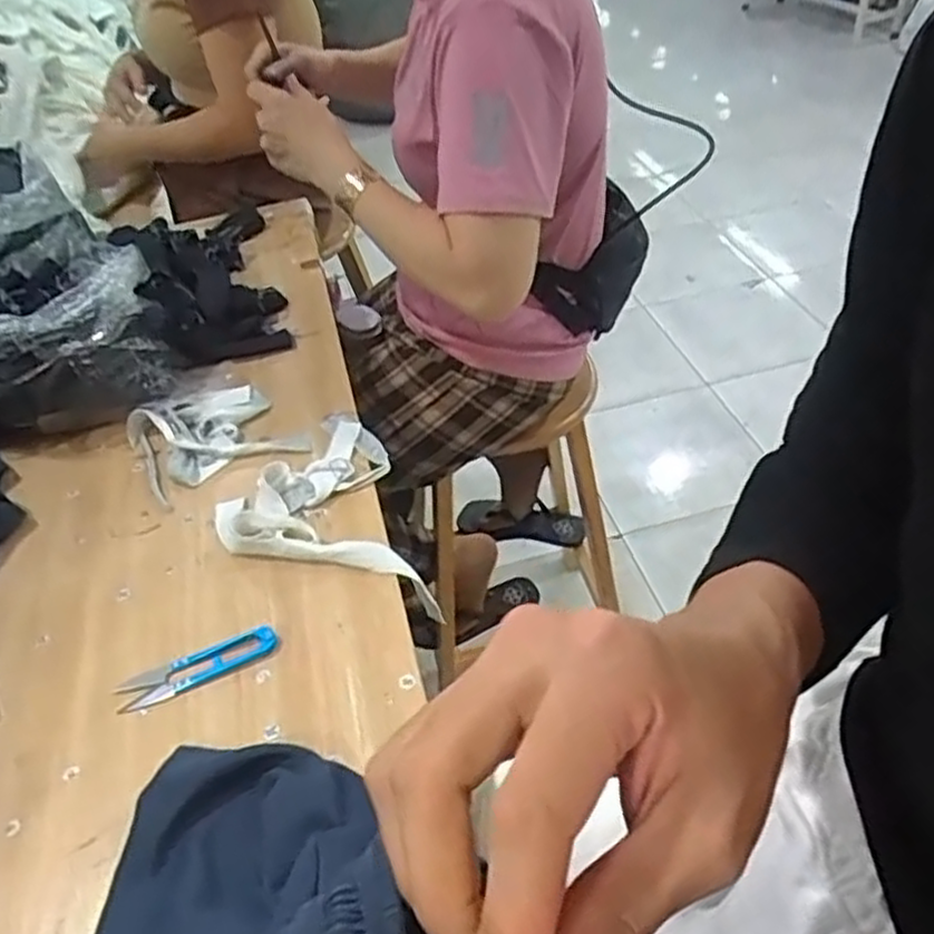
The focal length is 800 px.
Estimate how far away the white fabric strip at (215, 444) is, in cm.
79.7
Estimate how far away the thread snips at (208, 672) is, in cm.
59.9
